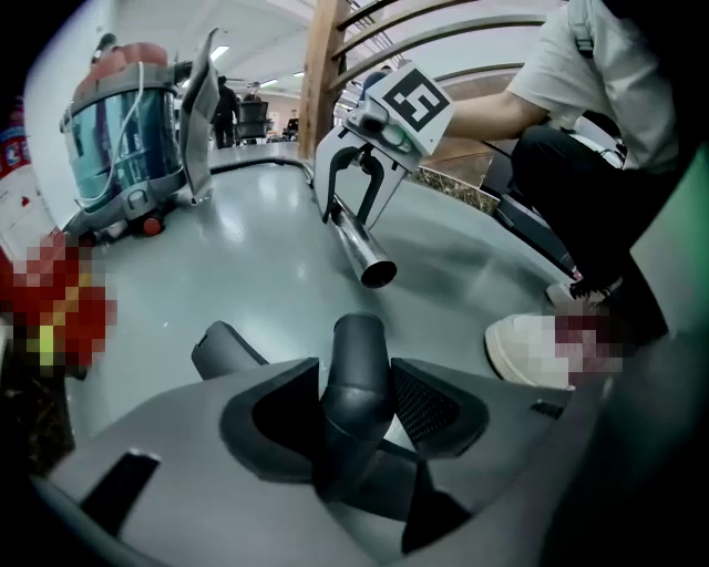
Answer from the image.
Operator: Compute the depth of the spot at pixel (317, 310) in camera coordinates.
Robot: about 187 mm
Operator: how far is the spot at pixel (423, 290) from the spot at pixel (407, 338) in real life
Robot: about 90 mm
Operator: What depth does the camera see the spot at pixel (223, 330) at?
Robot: about 115 mm
